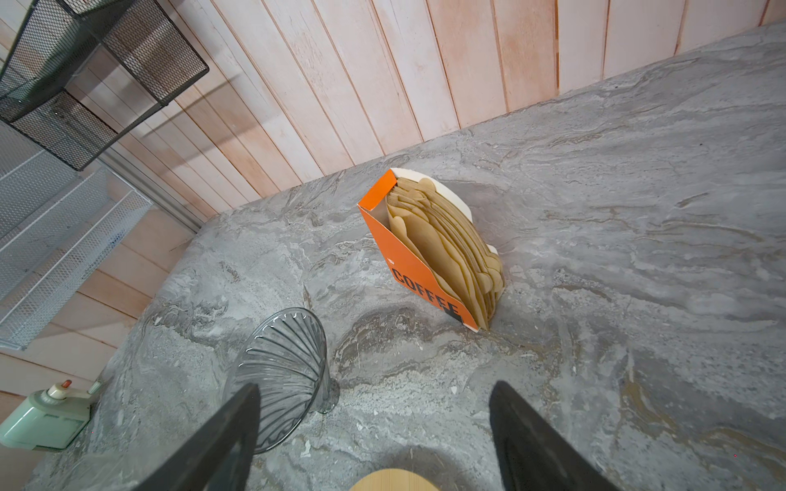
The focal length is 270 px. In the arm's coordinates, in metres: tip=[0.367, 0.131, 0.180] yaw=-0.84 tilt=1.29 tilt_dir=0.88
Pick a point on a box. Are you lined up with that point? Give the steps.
Box: at (446, 302)
Spot straight below the gripper: (481, 467)
Offset right in the picture ≈ 0.007 m (as if seen from straight overhead; perspective puts the point's pixel left of the landing spot)
Offset up in the picture ≈ 0.112 m
Picture right, in the arm's axes = (cos(yaw), sin(yaw)) = (cos(-0.84), sin(-0.84)) = (0.667, -0.745)
Picture up, in the arm's axes = (-sin(yaw), cos(yaw)) = (0.745, 0.667)
Move = offset right × picture right + offset up × picture up = 0.007 × (0.667, -0.745) + 0.112 × (0.745, 0.667) = (0.088, 0.069) m
Target = tip + move = (0.367, 0.131) + (0.088, 0.069) = (0.455, 0.200) m
Distance to move = √(0.088² + 0.069²) = 0.112 m
Lined up (within 0.02 m)? 0.112 ≥ 0.02, so no
